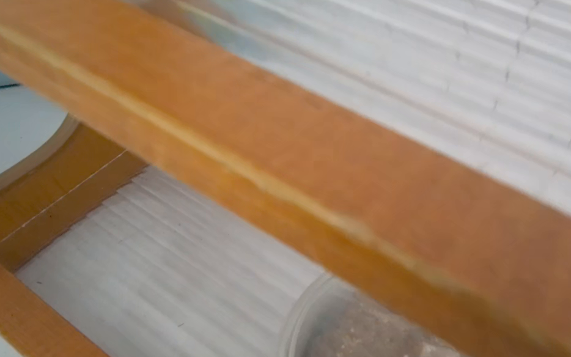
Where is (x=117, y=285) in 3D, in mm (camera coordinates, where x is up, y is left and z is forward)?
(-55, 86, 236)

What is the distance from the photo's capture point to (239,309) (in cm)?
21.3

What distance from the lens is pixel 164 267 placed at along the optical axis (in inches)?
9.38

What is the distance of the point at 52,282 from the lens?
0.245 metres

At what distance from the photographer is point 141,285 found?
234 mm

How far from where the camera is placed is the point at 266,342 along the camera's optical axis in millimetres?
198

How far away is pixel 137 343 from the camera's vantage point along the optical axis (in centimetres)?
21.2

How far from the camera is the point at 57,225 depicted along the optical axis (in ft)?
0.866

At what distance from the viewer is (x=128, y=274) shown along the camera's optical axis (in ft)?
0.786

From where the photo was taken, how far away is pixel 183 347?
206 millimetres

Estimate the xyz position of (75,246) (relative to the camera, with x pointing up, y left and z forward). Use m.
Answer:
(-0.038, 0.113, 0.259)
